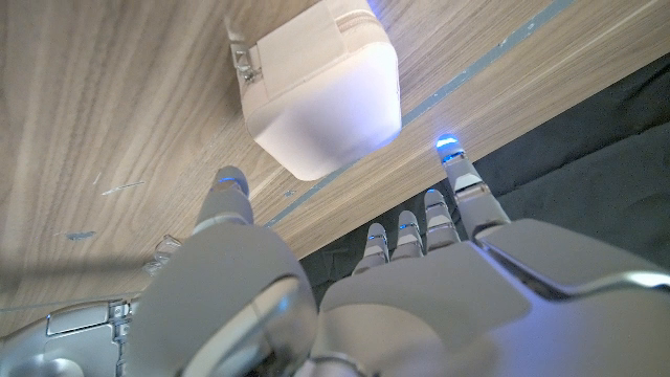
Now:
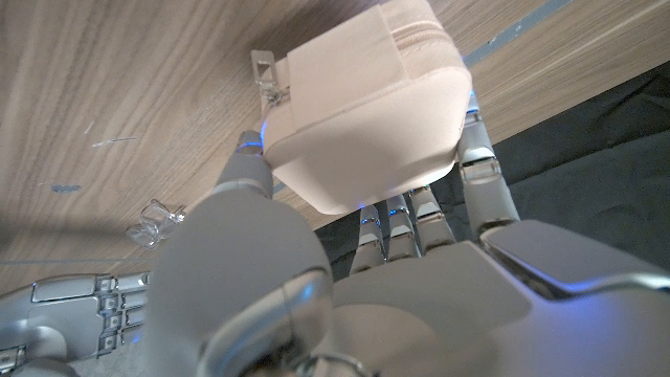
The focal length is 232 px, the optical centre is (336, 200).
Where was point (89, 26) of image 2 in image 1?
[87, 86]
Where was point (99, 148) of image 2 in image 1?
[109, 195]
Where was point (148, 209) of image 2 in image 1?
[161, 245]
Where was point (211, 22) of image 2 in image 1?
[209, 65]
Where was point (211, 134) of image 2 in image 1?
[218, 169]
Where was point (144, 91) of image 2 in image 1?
[148, 138]
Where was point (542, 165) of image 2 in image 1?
[563, 159]
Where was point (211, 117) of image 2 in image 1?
[217, 153]
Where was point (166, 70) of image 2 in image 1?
[168, 116]
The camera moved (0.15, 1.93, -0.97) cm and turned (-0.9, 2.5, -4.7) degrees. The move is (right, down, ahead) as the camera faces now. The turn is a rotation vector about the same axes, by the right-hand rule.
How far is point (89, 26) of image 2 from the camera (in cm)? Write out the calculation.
Same point in image 1: (87, 86)
Lens distortion: small, but non-square pixels can throw off triangulation
Depth by eye ~ 13.6 cm
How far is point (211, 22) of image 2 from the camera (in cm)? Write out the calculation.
Same point in image 1: (209, 65)
Lens distortion: small, but non-square pixels can throw off triangulation
Depth by eye ~ 15.0 cm
